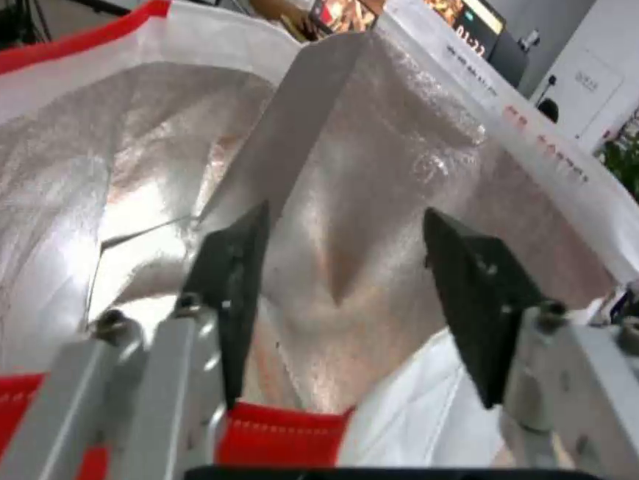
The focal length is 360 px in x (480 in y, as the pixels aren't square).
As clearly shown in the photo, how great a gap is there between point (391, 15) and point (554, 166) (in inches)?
5.93

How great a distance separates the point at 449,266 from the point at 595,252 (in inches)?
7.39

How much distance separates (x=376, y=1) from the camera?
126.7cm

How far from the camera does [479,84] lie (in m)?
0.282

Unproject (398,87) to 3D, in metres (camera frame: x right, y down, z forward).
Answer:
(0.065, -0.095, 0.296)

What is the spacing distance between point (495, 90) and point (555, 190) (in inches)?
2.83

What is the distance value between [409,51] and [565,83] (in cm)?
521.1

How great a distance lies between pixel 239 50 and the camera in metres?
0.228

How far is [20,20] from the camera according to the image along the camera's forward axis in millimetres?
1748

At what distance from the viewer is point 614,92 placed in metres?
4.078

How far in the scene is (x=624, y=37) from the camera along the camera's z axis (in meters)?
4.029

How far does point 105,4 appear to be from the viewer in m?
2.374

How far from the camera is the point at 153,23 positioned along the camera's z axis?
18.9 cm

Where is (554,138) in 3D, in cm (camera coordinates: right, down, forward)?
(17.0, -5.5, 25.8)

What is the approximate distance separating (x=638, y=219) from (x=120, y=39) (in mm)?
304

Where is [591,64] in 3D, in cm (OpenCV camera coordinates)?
(323.1, -156.3, 421.7)

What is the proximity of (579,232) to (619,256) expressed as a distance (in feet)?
0.087

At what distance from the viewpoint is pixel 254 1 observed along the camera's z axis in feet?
5.506
